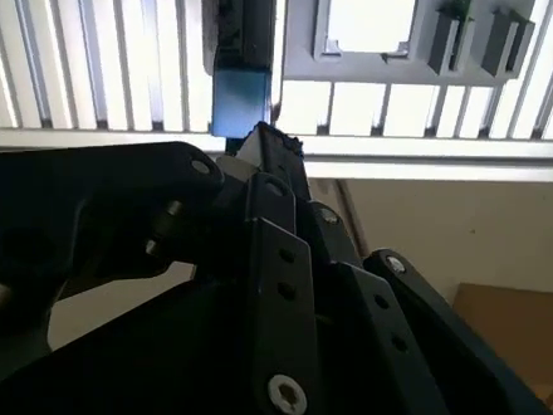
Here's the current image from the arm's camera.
<question>How far from the camera would you say the spot at (385, 52) is? Answer in meters. No need to be exact.</question>
<answer>approximately 0.31 m</answer>
<question>Which lies at a shorter distance from the camera: the spot at (73, 10) or the spot at (356, 264)?</question>
<answer>the spot at (356, 264)</answer>
<question>How far apart, point to point, are the spot at (120, 159) and the spot at (248, 348)? Answer in meters. No need to be exact.</question>
<answer>approximately 0.05 m</answer>
<question>need distance the spot at (73, 10) to the spot at (401, 196)
Answer in meters. No need to be exact.</question>
<answer>approximately 1.18 m</answer>
<question>In this image, which is closer: the spot at (248, 348) or the spot at (120, 159)?</question>
<answer>the spot at (248, 348)</answer>
<question>Give me the depth of the spot at (401, 196). Answer in meters. No need to be exact.</question>
<answer>approximately 1.38 m</answer>
